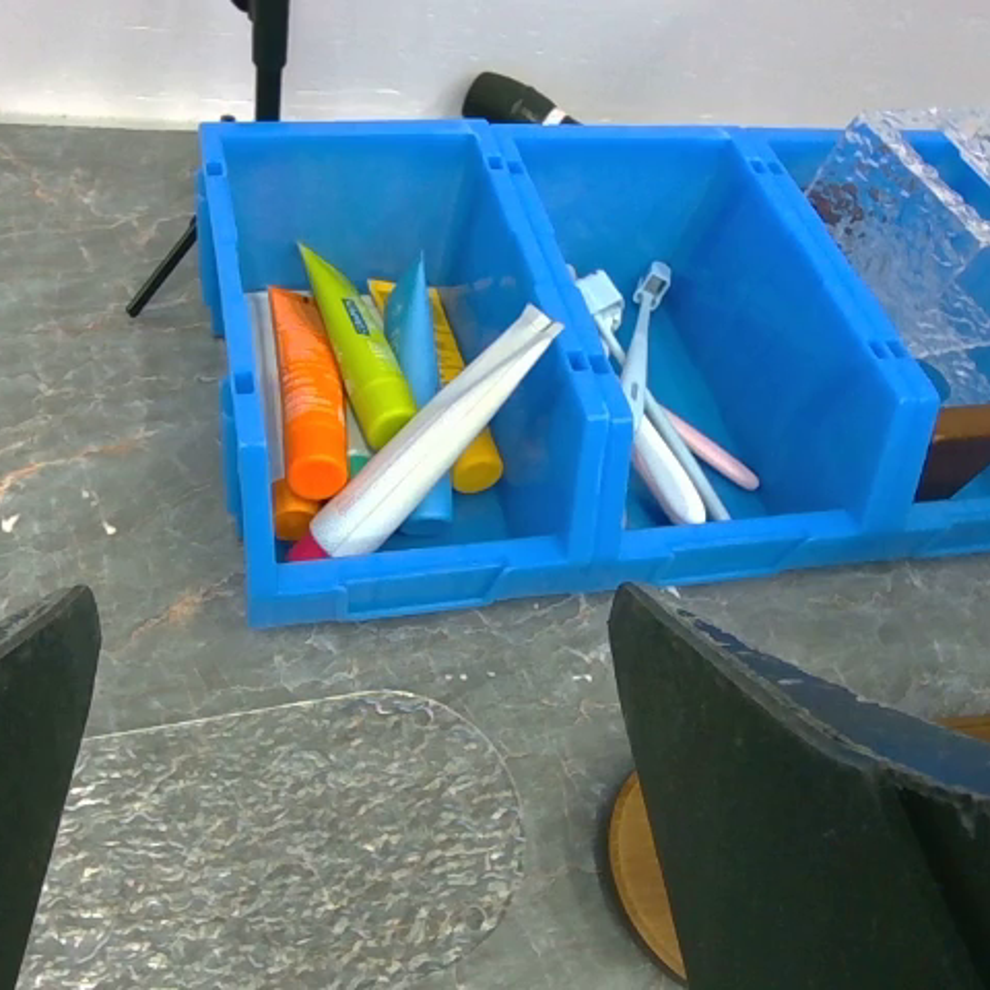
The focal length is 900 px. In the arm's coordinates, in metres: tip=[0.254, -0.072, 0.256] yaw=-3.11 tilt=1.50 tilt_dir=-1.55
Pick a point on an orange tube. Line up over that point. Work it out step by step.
Orange tube: pixel (310, 392)
Spot straight below the gripper: (280, 906)
Offset right in the picture ≈ 0.002 m
Offset up in the picture ≈ 0.216 m
Picture right, in the arm's axes = (cos(yaw), sin(yaw)) = (cos(-3.11), sin(-3.11)) = (-1.000, -0.032)
Picture up, in the arm's axes = (-sin(yaw), cos(yaw)) = (0.032, -1.000)
Move = offset right * picture right + offset up * picture up = 0.002 * (-1.000, -0.032) + 0.216 * (0.032, -1.000) = (0.005, -0.216) m
New position = tip + move = (0.254, -0.072) + (0.005, -0.216) = (0.259, -0.288) m
Length of the move = sqrt(0.005^2 + (-0.216)^2) = 0.216 m
Lined up before the move (within 0.02 m)? 0.216 >= 0.02, so no
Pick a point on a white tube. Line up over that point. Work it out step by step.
White tube: pixel (436, 423)
Spot straight below the gripper: (280, 906)
Offset right in the picture ≈ 0.055 m
Offset up in the picture ≈ 0.177 m
Picture right, in the arm's axes = (cos(yaw), sin(yaw)) = (cos(-3.11), sin(-3.11)) = (-1.000, -0.032)
Picture up, in the arm's axes = (-sin(yaw), cos(yaw)) = (0.032, -1.000)
Move = offset right * picture right + offset up * picture up = 0.055 * (-1.000, -0.032) + 0.177 * (0.032, -1.000) = (-0.049, -0.179) m
New position = tip + move = (0.254, -0.072) + (-0.049, -0.179) = (0.205, -0.251) m
Length of the move = sqrt((-0.049)^2 + (-0.179)^2) = 0.186 m
Lined up before the move (within 0.02 m)? 0.186 >= 0.02, so no
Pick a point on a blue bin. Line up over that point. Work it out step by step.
Blue bin: pixel (405, 586)
Spot straight below the gripper: (280, 906)
Offset right in the picture ≈ 0.047 m
Offset up in the picture ≈ 0.121 m
Picture right, in the arm's axes = (cos(yaw), sin(yaw)) = (cos(-3.11), sin(-3.11)) = (-1.000, -0.032)
Picture up, in the arm's axes = (-sin(yaw), cos(yaw)) = (0.032, -1.000)
Move = offset right * picture right + offset up * picture up = 0.047 * (-1.000, -0.032) + 0.121 * (0.032, -1.000) = (-0.043, -0.123) m
New position = tip + move = (0.254, -0.072) + (-0.043, -0.123) = (0.211, -0.195) m
Length of the move = sqrt((-0.043)^2 + (-0.123)^2) = 0.130 m
Lined up before the move (within 0.02 m)? 0.130 >= 0.02, so no
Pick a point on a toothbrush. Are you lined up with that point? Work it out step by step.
Toothbrush: pixel (642, 341)
Spot straight below the gripper: (280, 906)
Offset right in the picture ≈ 0.189 m
Offset up in the picture ≈ 0.291 m
Picture right, in the arm's axes = (cos(yaw), sin(yaw)) = (cos(-3.11), sin(-3.11)) = (-1.000, -0.032)
Picture up, in the arm's axes = (-sin(yaw), cos(yaw)) = (0.032, -1.000)
Move = offset right * picture right + offset up * picture up = 0.189 * (-1.000, -0.032) + 0.291 * (0.032, -1.000) = (-0.180, -0.297) m
New position = tip + move = (0.254, -0.072) + (-0.180, -0.297) = (0.074, -0.369) m
Length of the move = sqrt((-0.180)^2 + (-0.297)^2) = 0.347 m
Lined up (within 0.02 m)? 0.347 >= 0.02, so no
